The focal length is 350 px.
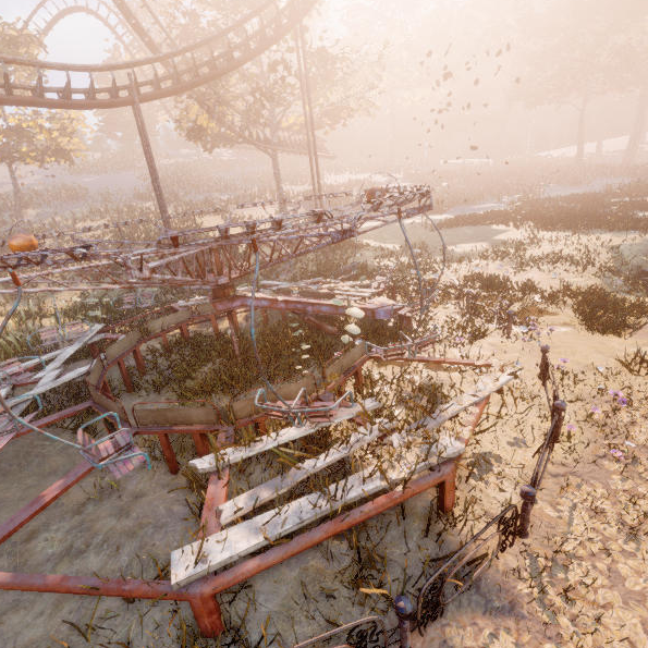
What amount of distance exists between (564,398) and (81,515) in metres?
8.73

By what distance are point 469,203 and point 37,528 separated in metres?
37.6

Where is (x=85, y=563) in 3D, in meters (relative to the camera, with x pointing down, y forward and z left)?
(3.33, 4.88, 3.33)

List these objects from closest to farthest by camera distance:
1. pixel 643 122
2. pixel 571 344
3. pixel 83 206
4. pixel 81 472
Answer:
1. pixel 81 472
2. pixel 571 344
3. pixel 83 206
4. pixel 643 122

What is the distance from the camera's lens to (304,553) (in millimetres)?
4576

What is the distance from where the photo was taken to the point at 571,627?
3.49 m

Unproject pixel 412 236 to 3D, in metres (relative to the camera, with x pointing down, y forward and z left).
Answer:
(-5.56, 22.12, -5.58)

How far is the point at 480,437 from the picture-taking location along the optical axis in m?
6.03

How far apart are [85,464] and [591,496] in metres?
7.25

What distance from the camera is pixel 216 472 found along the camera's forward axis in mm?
5028

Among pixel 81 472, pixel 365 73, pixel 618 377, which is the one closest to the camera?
pixel 81 472

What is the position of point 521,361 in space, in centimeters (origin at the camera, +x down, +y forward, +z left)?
(84, 811, -450)

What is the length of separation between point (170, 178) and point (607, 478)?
191 feet

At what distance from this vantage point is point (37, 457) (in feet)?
25.2

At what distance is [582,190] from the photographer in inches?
1473

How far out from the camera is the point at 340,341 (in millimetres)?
10131

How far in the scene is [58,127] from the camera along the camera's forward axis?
29658 mm

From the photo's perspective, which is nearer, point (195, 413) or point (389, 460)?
point (389, 460)

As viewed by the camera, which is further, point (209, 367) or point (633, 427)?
point (209, 367)

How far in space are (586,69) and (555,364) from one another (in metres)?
58.9

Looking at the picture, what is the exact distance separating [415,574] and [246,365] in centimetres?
583

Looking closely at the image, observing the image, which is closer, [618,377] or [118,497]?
[118,497]

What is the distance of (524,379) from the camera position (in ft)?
24.2
